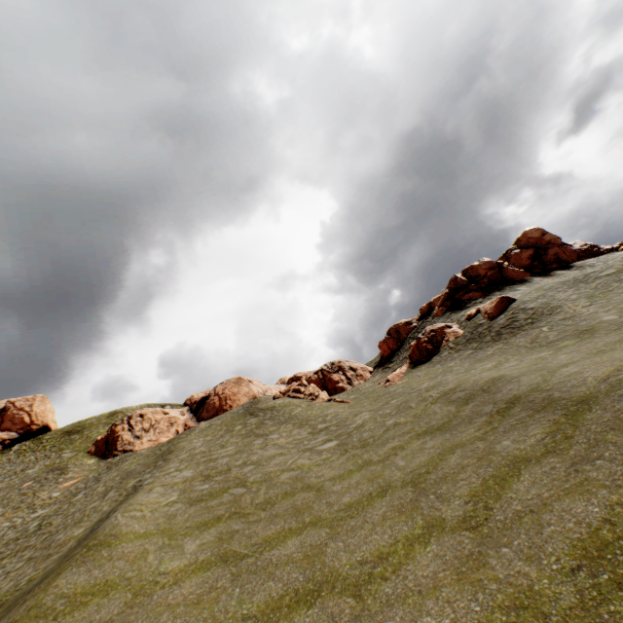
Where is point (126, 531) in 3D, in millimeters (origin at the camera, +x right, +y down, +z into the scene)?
(-8013, 9486, 13461)

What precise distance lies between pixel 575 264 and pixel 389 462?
129 ft

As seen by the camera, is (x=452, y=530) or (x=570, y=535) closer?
(x=570, y=535)

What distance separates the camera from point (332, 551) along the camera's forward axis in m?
8.65

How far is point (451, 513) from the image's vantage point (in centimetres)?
820

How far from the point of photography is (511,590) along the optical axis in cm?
542

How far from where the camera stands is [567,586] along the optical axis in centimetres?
505

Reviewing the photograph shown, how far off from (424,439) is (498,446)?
4.22 m

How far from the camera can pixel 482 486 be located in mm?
8555

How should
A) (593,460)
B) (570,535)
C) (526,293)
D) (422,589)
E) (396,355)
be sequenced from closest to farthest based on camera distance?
(570,535) < (422,589) < (593,460) < (526,293) < (396,355)

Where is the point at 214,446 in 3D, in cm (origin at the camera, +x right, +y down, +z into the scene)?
(-818, 1138, 2630)

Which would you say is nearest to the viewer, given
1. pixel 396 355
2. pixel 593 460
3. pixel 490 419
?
pixel 593 460

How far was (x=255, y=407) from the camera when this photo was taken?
116 feet

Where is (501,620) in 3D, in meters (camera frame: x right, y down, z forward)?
(3.06, 4.97, 5.01)

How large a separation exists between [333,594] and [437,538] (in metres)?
2.76

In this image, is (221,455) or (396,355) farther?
(396,355)

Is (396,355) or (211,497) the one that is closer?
(211,497)

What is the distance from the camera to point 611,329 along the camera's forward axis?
15.5 m

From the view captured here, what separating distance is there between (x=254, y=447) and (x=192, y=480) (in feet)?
16.1

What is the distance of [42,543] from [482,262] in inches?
1886

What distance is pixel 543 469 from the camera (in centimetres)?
786

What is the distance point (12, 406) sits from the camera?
6238cm

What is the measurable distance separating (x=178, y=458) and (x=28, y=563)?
33.2 ft
